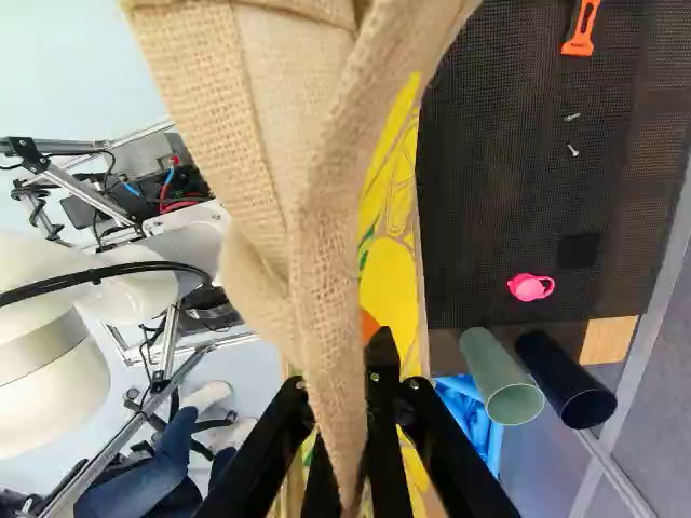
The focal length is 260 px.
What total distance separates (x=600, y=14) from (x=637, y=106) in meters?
0.154

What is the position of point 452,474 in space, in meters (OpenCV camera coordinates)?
(0.034, 0.070, 0.088)

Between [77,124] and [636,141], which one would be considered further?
[77,124]

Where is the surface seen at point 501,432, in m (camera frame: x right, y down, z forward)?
(0.729, 0.806, 1.267)

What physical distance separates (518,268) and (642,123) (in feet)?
0.998

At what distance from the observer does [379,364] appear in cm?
13.5

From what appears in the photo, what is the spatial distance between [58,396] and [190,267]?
0.800ft

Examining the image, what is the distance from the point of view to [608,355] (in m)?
0.571

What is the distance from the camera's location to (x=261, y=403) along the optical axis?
1603mm

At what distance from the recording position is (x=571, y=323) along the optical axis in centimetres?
55.2

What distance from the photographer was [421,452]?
0.113m

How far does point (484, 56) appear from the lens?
0.390 meters

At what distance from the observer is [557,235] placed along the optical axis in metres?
0.486

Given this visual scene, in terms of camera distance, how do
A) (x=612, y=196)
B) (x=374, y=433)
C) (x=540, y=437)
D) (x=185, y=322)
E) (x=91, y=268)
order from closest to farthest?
(x=374, y=433) < (x=91, y=268) < (x=612, y=196) < (x=185, y=322) < (x=540, y=437)

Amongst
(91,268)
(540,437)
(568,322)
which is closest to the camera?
(91,268)

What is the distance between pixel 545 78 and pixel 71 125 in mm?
1682

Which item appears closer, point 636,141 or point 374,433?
point 374,433

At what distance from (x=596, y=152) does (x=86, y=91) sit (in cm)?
169.6

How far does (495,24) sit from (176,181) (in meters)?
0.722

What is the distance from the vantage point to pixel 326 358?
8.7 centimetres

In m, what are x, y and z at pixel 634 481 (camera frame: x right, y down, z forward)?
(0.683, 0.517, 0.586)

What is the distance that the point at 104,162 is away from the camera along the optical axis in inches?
23.73
